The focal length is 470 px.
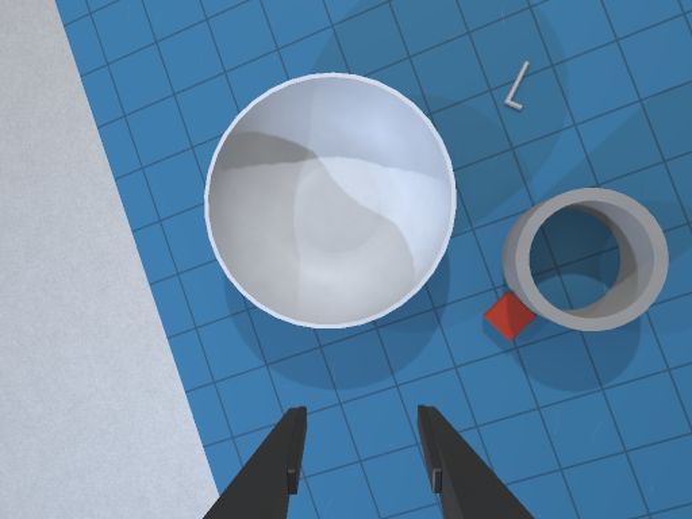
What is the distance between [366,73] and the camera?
0.369m

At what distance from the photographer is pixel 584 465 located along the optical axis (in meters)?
0.347

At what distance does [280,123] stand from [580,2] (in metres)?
0.241

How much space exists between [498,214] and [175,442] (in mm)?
1278

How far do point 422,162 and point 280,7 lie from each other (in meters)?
0.178

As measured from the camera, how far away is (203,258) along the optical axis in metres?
0.389

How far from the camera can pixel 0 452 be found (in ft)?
4.636

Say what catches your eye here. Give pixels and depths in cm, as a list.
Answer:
- block [510,315]: 34.1 cm
- bowl [330,200]: 36.9 cm
- hex key [515,85]: 35.0 cm

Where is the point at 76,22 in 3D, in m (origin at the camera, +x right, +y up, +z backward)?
(-0.235, 0.206, -0.405)

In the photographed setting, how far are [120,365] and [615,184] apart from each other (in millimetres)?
1374

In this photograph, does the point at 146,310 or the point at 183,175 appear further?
the point at 146,310

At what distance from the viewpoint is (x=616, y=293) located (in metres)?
0.328

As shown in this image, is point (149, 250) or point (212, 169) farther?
point (149, 250)

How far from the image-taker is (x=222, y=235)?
344 mm

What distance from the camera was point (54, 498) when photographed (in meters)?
1.387

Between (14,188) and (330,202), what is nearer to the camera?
(330,202)

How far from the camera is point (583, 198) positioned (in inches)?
11.85

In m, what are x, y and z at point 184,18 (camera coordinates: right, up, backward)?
(-0.136, 0.203, -0.391)
